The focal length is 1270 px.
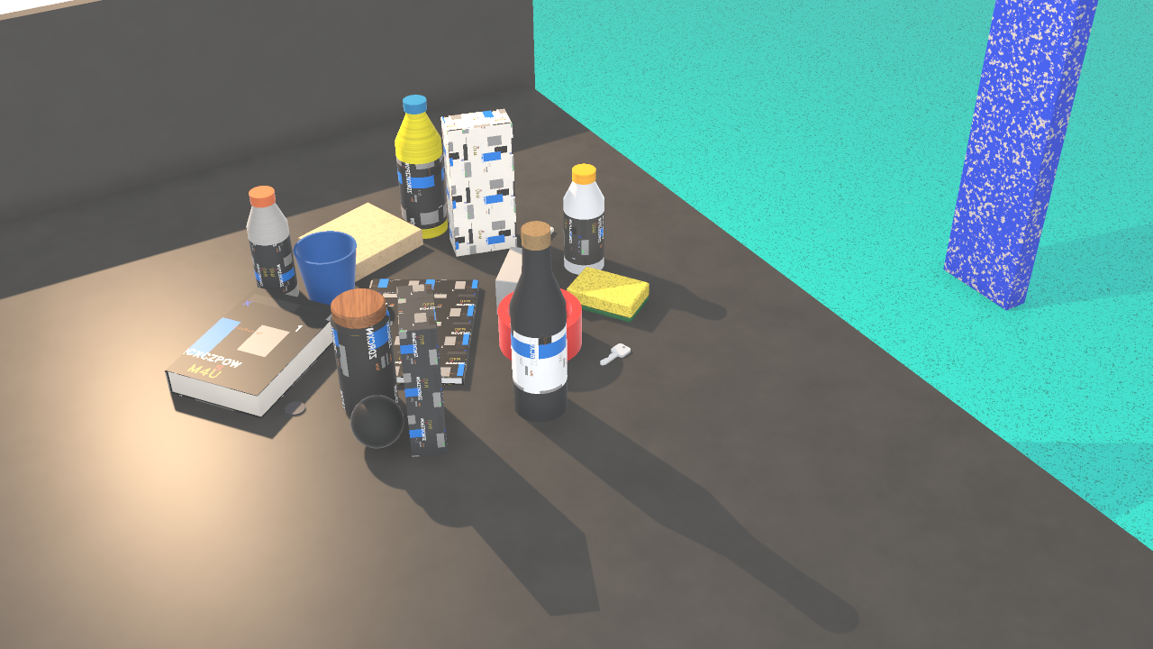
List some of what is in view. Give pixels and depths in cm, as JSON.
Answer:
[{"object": "key", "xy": [616, 352], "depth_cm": 150.0}, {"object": "coin", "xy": [295, 408], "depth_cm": 142.1}]

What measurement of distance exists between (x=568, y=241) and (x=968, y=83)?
265.9cm

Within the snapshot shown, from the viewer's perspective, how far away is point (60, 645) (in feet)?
3.785

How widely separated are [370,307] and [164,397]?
288 millimetres

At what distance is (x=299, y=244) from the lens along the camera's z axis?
1.561m

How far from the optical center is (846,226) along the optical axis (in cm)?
322.6

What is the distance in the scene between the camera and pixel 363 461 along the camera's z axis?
4.436 ft

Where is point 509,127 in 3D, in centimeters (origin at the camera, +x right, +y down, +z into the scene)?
(-8.4, -24.6, 159.0)

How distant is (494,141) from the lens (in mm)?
1595

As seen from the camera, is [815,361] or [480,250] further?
[480,250]

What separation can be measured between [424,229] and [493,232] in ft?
0.329

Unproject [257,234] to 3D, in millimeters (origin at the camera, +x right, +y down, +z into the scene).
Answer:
(-383, -108, 1529)

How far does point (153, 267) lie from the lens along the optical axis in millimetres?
1661

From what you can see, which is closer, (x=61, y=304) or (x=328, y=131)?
(x=61, y=304)

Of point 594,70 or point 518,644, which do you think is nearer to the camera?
point 518,644

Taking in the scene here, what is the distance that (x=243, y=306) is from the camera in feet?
5.022

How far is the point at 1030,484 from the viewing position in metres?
1.318

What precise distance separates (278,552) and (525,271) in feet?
1.218
